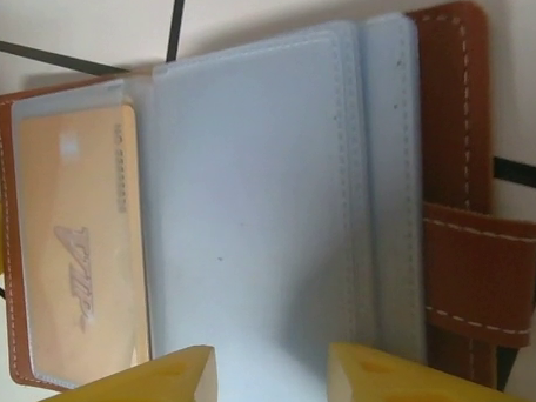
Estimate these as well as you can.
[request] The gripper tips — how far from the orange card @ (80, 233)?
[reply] roughly 77 millimeters
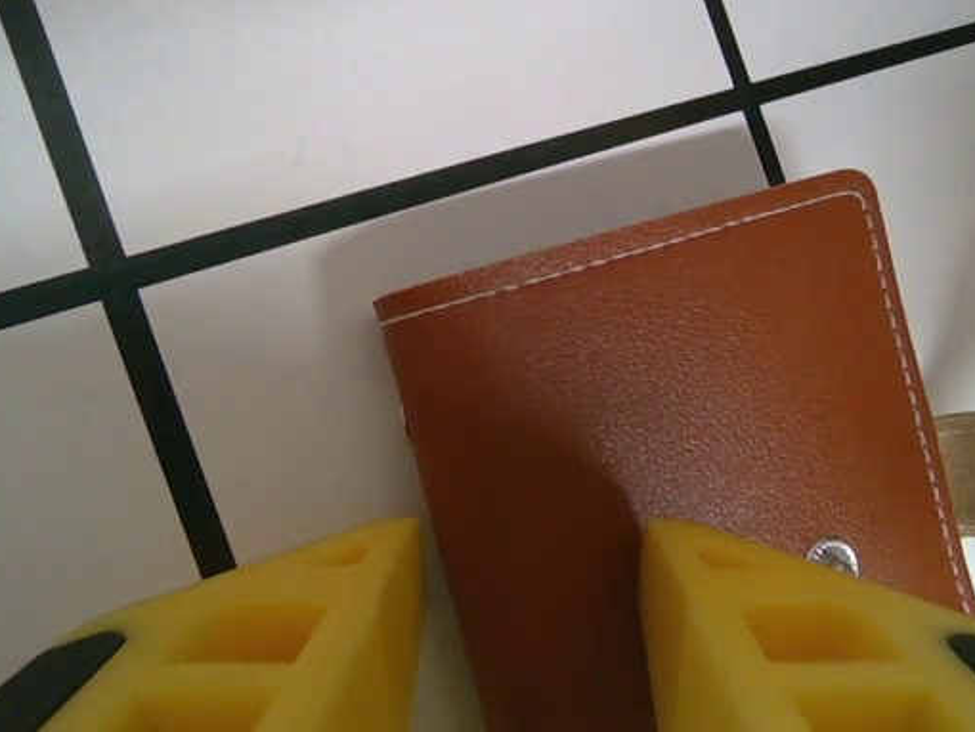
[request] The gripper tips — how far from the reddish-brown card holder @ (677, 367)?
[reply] roughly 30 millimeters
